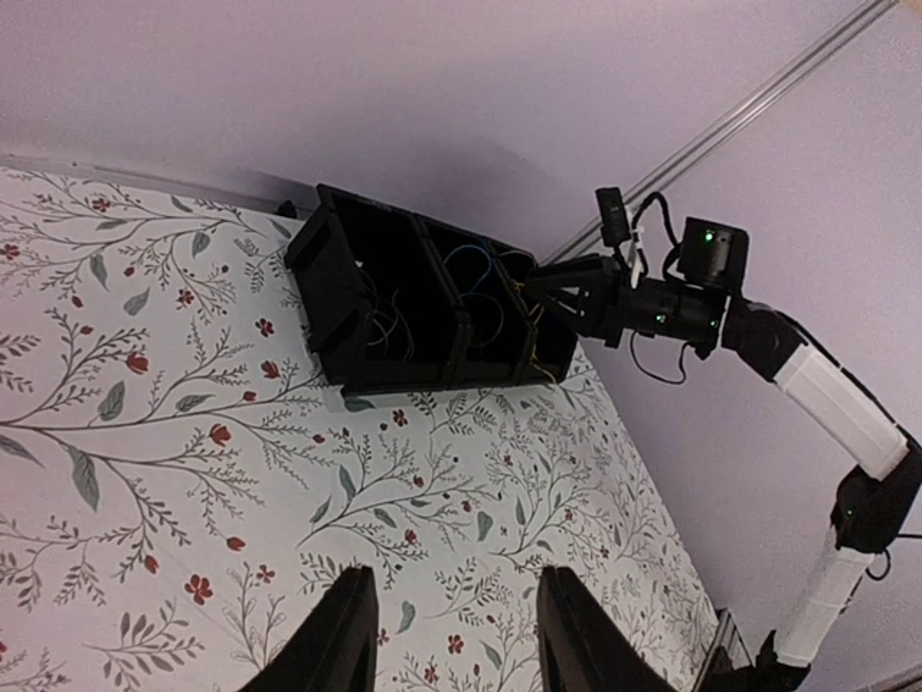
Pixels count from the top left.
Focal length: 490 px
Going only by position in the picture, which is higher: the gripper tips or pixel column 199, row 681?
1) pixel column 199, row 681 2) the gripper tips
2
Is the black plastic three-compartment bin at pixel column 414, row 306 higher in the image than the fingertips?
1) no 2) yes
2
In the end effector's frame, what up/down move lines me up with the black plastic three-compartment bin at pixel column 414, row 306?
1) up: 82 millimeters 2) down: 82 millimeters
2
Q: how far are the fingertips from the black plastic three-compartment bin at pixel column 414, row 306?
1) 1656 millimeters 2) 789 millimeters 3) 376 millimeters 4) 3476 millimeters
3
